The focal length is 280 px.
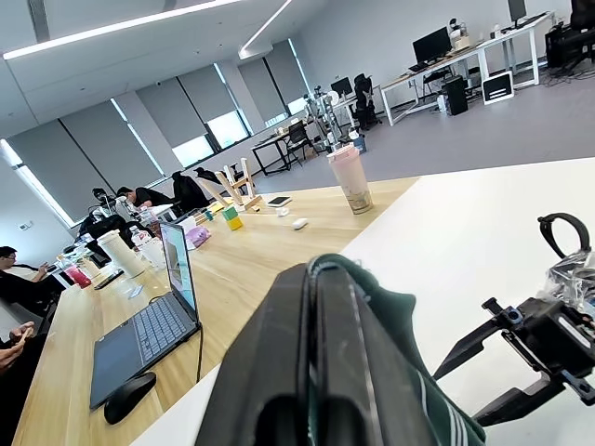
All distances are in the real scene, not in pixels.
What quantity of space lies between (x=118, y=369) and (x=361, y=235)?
0.603 meters

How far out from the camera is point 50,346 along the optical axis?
2.915 feet

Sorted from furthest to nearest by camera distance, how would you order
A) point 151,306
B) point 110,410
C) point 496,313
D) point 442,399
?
point 151,306
point 110,410
point 496,313
point 442,399

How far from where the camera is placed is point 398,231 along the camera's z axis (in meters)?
0.601

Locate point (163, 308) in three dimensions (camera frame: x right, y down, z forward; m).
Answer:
(-0.375, 0.178, 0.750)

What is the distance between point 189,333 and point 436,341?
0.490 metres

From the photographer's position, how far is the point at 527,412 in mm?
211

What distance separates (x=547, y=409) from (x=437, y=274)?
22.1cm

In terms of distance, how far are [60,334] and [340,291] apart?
4.013ft

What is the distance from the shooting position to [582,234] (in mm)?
232

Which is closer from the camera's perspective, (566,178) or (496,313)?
(496,313)

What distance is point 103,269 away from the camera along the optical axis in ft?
4.651

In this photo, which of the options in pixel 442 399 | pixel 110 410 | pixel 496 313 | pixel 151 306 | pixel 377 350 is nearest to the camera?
pixel 377 350

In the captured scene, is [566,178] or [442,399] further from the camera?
[566,178]

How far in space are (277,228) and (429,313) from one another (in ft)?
2.012

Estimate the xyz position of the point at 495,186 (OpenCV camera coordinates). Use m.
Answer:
(0.405, -0.118, 0.597)

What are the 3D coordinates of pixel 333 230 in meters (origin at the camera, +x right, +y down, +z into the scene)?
(0.078, -0.030, 0.748)

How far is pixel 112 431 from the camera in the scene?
467 mm

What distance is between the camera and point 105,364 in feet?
2.091

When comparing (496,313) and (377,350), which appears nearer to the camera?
(377,350)

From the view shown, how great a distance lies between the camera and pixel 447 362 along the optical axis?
0.249 m

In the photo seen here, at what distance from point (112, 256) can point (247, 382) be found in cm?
130.1

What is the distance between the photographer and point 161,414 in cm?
45.5
